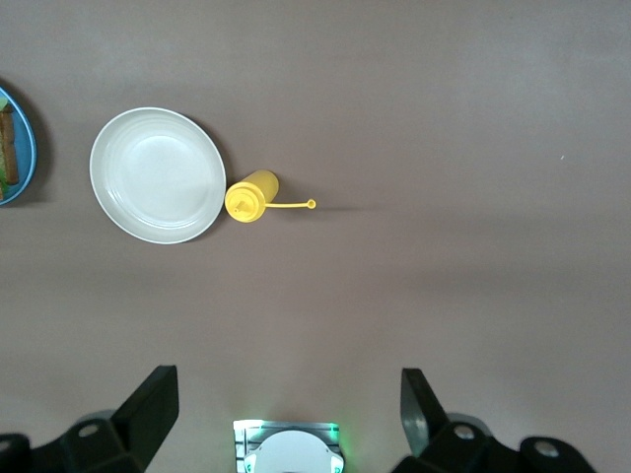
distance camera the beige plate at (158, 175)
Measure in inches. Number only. 22.3
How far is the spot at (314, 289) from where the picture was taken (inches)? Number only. 24.4
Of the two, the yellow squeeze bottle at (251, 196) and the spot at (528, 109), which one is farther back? spot at (528, 109)
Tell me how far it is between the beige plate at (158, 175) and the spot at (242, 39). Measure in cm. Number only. 22.8
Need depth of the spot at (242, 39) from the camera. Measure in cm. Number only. 51.2
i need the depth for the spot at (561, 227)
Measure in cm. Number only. 58.2
